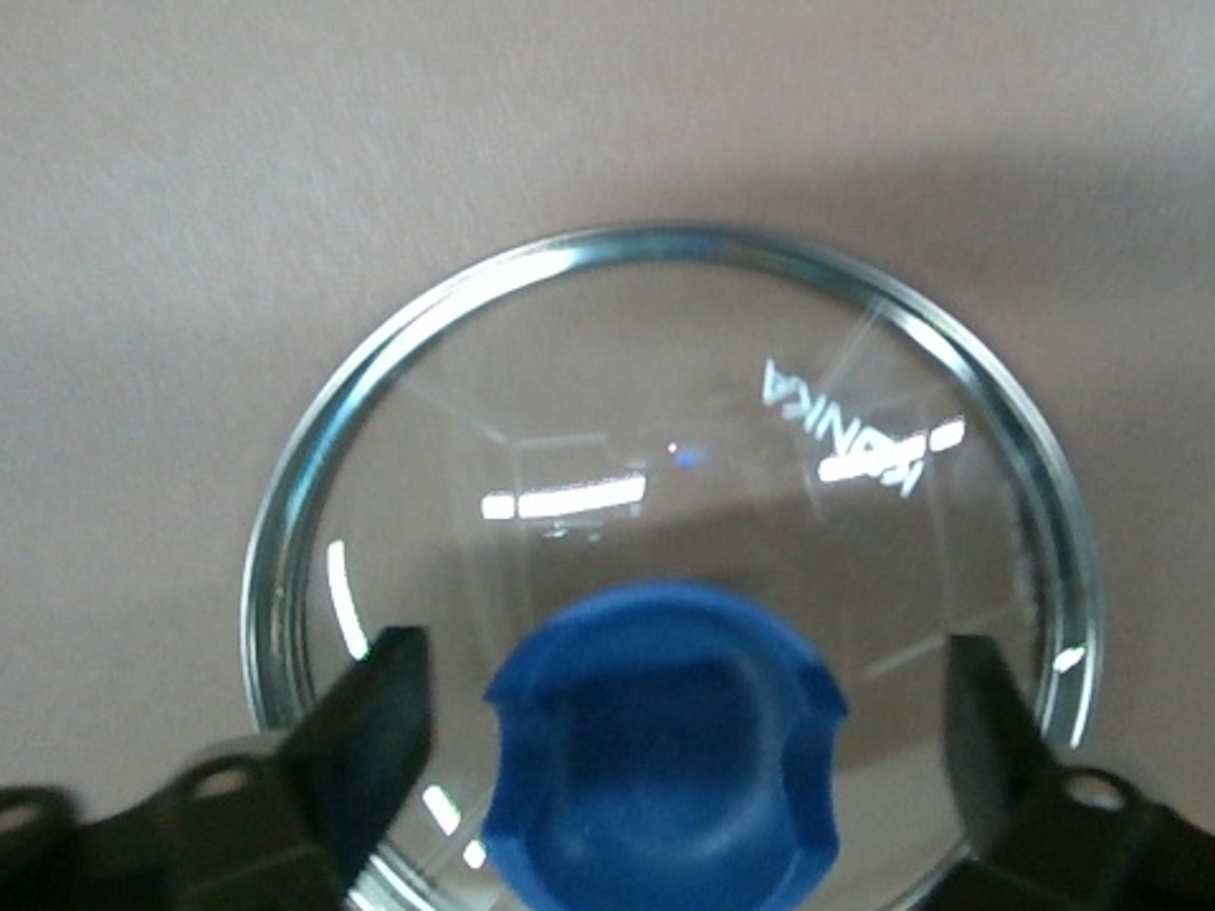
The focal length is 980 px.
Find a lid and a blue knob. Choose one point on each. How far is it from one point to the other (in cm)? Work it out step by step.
Lid: at (692, 421), depth ≈ 20.1 cm
Blue knob: at (666, 775), depth ≈ 15.7 cm
Gap across the image ≈ 5.3 cm
Depth gap = 20.1 - 15.7 = 4.4 cm
Straight-line distance = sqrt(gap across the image^2 + depth gap^2) = sqrt(5.3^2 + 4.4^2) = 6.9 cm
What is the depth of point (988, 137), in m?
0.196
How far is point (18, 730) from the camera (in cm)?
20.4
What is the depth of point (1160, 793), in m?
0.213
